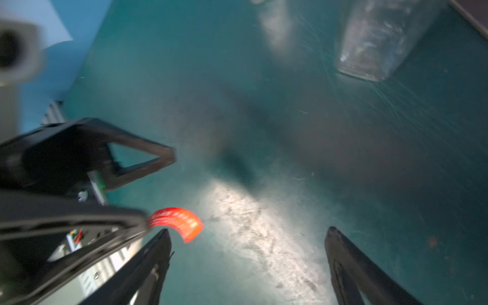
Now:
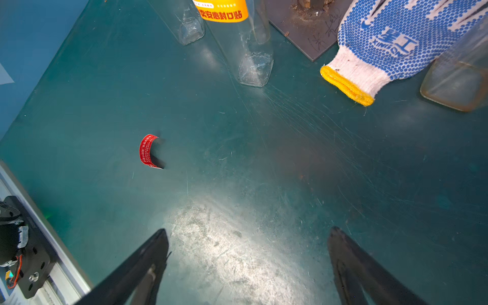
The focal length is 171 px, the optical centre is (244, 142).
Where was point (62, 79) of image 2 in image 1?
[114, 42]
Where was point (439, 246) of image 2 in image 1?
out of view
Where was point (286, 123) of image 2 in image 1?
[416, 149]
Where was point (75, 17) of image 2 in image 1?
out of view
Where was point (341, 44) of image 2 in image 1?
out of view
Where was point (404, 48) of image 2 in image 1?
out of view
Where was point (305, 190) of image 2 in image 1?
[439, 265]
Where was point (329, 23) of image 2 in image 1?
out of view
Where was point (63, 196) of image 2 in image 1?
hidden
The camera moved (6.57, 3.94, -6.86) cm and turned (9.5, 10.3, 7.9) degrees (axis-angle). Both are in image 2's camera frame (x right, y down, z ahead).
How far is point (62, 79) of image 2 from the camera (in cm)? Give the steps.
In image 1: (114, 42)
Lens distortion: small, but non-square pixels can throw off triangulation
Depth ≈ 41.5 cm
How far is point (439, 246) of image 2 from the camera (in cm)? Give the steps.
In image 1: out of view, so can't triangulate
Depth ≈ 17.4 cm
